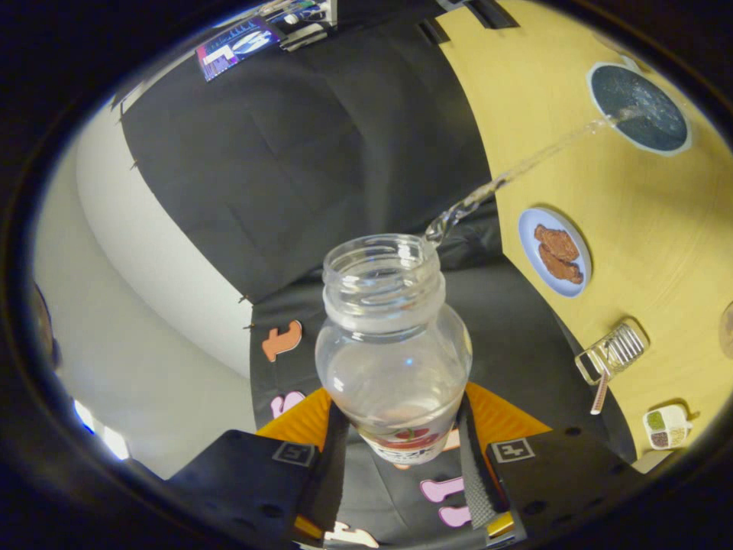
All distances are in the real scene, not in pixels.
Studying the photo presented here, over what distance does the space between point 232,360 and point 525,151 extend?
308.3cm

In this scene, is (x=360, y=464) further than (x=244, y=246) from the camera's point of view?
No

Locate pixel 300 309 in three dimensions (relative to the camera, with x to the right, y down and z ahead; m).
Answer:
(-0.341, 0.198, 1.238)

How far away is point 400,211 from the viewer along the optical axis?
1083 mm

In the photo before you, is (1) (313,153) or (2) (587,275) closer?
(2) (587,275)

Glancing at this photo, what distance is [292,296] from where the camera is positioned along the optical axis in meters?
1.349

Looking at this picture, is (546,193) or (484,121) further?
(484,121)

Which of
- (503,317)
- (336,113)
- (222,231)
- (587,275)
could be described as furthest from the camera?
(222,231)

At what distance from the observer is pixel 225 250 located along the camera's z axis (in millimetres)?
1373

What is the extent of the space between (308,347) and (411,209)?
0.830 m

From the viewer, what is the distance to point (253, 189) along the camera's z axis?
1083mm

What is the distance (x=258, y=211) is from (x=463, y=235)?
996mm

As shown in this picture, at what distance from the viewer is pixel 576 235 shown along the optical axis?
256 millimetres

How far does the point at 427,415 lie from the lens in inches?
3.25

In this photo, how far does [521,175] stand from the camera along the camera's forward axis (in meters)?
0.344

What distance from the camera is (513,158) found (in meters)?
0.339

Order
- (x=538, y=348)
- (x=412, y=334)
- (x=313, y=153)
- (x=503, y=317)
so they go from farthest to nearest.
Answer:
(x=313, y=153)
(x=503, y=317)
(x=538, y=348)
(x=412, y=334)

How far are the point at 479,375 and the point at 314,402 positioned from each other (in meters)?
0.599

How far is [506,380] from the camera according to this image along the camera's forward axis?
1.689ft

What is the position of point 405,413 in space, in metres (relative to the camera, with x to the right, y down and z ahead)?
(0.013, 0.061, 0.082)

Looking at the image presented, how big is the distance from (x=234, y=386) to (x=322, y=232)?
2266 millimetres

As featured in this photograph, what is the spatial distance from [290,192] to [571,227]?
3.677ft

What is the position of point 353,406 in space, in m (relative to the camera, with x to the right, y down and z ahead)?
(-0.007, 0.059, 0.087)
